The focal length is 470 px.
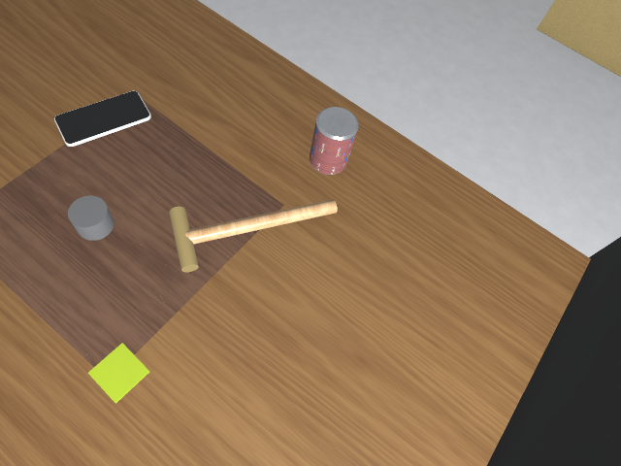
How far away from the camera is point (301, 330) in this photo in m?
0.74

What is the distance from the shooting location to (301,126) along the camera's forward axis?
0.94 meters

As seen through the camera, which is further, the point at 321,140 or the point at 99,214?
the point at 321,140

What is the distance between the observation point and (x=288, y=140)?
3.014ft

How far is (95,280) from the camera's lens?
0.74m

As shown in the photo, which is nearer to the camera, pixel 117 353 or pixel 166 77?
pixel 117 353

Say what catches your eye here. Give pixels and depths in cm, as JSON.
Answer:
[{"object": "phone", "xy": [102, 118], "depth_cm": 87.8}, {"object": "can", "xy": [333, 140], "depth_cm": 79.9}, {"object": "tile", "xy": [118, 373], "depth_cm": 67.5}, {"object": "cylinder", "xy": [90, 217], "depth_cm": 74.2}]

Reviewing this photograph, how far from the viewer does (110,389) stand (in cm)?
66.4

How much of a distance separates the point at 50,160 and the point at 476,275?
2.549 ft

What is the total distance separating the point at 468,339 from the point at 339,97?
1.780ft

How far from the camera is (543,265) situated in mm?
855

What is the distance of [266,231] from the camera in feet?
2.69

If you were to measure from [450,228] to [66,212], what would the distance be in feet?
2.20

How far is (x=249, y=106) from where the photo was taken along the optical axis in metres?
0.95

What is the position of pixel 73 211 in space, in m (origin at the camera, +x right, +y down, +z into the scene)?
(-0.374, -0.034, 0.744)

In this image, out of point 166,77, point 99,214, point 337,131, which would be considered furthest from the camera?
point 166,77

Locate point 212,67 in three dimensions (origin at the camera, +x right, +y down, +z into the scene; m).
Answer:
(-0.205, -0.345, 0.984)

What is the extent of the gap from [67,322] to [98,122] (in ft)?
1.24
